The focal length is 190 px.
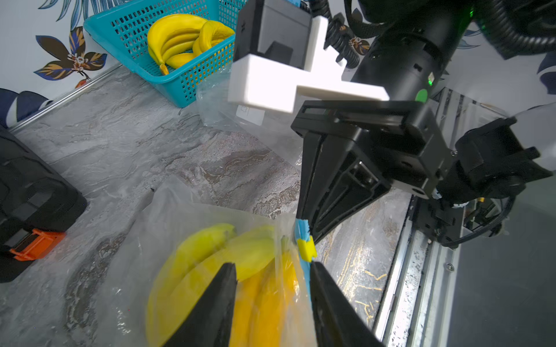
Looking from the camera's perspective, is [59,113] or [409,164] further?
[59,113]

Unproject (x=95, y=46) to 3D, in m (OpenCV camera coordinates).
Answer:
(-0.431, -0.265, 0.468)

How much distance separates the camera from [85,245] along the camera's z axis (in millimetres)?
299

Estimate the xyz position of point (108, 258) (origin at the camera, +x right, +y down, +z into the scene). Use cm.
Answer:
(-25.0, 13.4, 29.4)

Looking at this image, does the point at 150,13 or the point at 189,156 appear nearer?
the point at 189,156

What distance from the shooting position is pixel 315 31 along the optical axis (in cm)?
9.7

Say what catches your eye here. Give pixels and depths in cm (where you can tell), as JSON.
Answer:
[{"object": "yellow slider", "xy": [306, 248], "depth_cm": 12.9}, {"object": "yellow-green banana", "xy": [210, 249]}]

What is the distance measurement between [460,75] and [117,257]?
2.706 ft

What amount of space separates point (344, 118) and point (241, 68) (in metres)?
0.076

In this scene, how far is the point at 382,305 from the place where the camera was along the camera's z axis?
0.289 metres

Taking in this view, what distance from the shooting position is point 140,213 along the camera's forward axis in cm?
32.7

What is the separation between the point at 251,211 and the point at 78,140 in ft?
1.219

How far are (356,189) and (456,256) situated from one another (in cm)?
32.2

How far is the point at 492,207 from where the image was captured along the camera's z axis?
351 mm

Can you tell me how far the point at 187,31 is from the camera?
462 mm

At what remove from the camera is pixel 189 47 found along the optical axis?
0.493 m

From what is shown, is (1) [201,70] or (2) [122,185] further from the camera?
(1) [201,70]

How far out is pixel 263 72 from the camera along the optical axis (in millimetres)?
87
